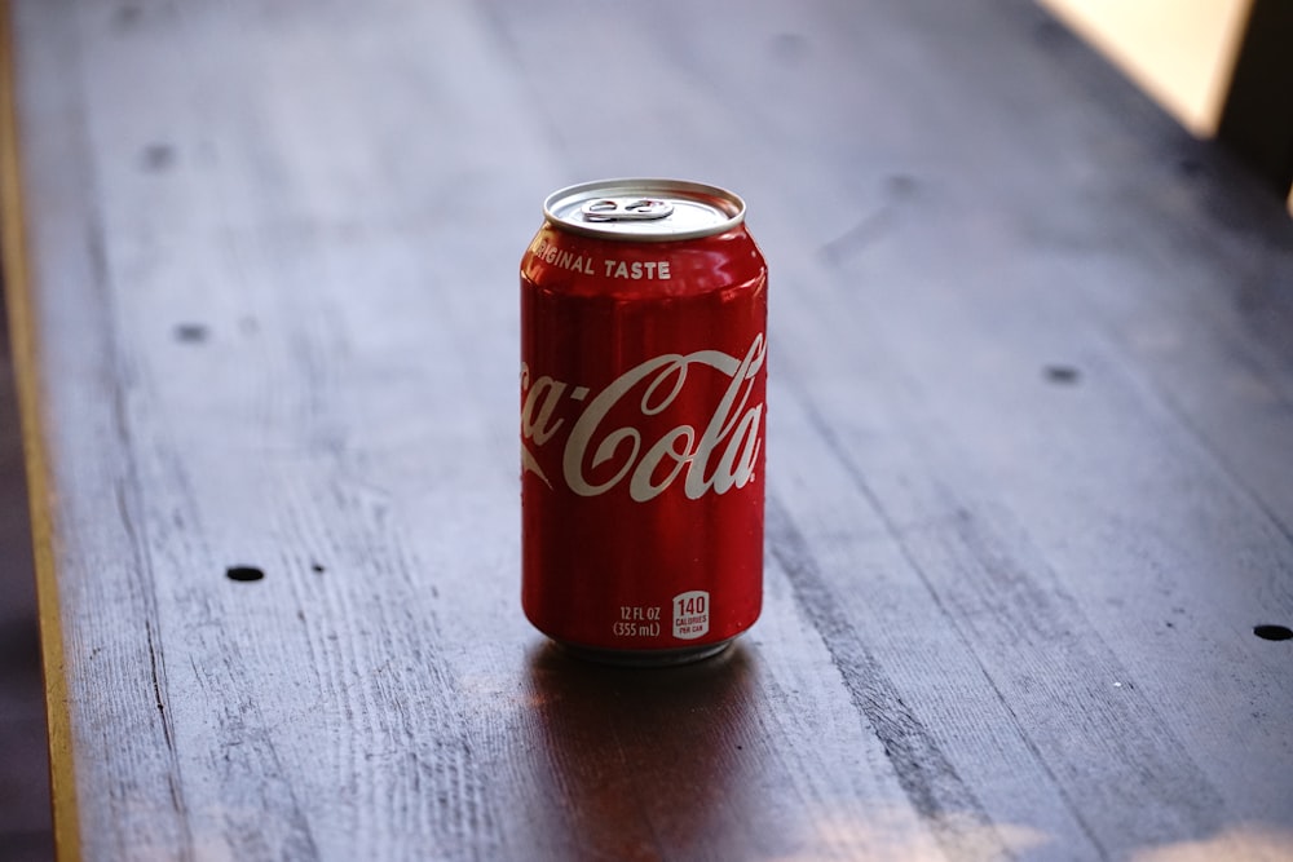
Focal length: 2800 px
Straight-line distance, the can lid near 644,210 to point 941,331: 29 centimeters.
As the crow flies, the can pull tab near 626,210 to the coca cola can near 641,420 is 6 centimeters.
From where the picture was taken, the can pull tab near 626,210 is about 75 centimeters away.
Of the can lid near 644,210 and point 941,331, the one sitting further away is point 941,331.
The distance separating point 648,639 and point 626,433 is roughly 6 centimeters.
